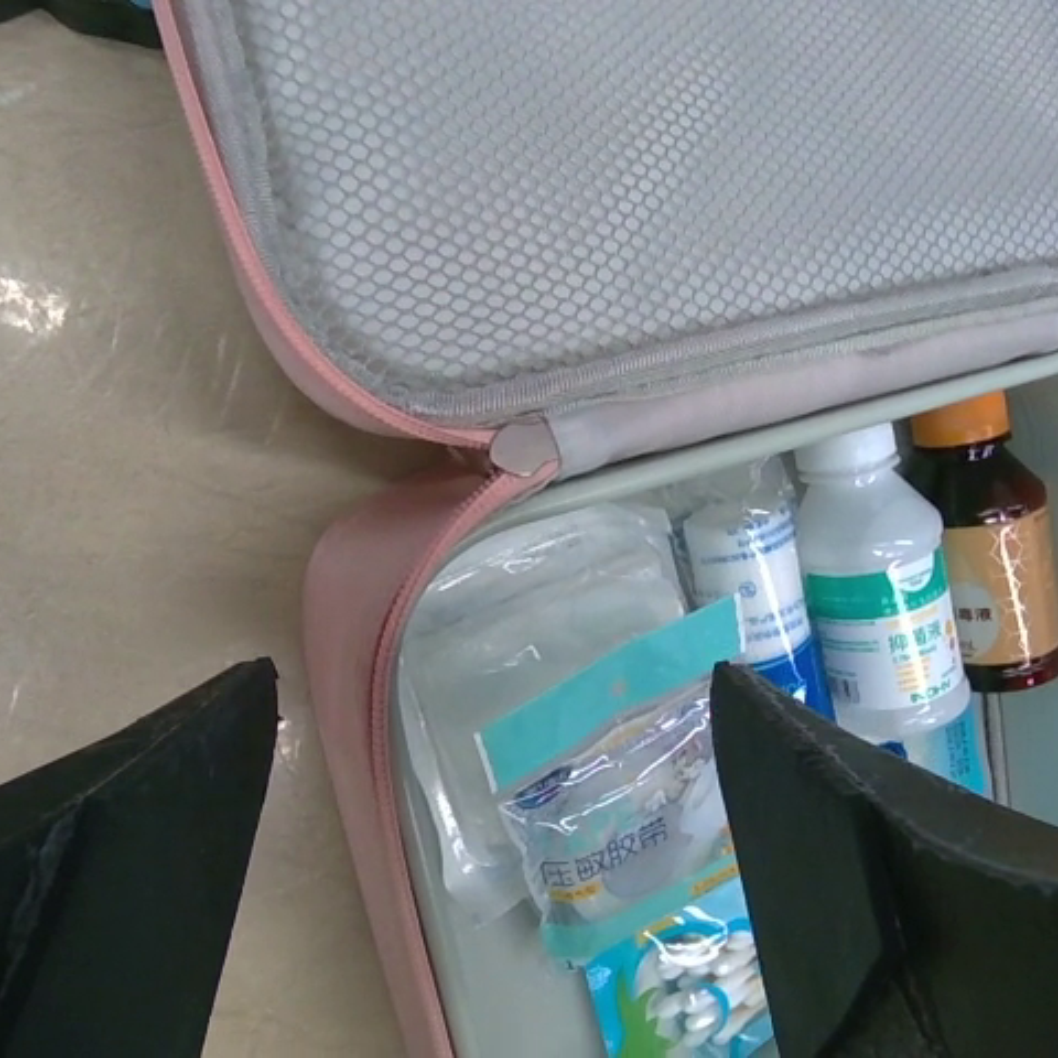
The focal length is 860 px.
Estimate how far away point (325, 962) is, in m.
0.241
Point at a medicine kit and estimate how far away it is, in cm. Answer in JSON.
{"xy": [620, 252], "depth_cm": 17.6}
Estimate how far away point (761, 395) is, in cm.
18.5
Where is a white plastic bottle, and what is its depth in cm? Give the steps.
Location: (869, 534)
Endpoints: (808, 595), (945, 573)
Size in the image = √((945 − 808)² + (595 − 573)²) = 139 px
Physical size ≈ 4.0 cm
Distance from the camera = focal length × physical size / size in the image = 860 × 4.0 / 139 = 24.7 cm
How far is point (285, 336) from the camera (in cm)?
15.0
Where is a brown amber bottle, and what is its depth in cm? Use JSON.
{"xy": [992, 501], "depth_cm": 26.8}
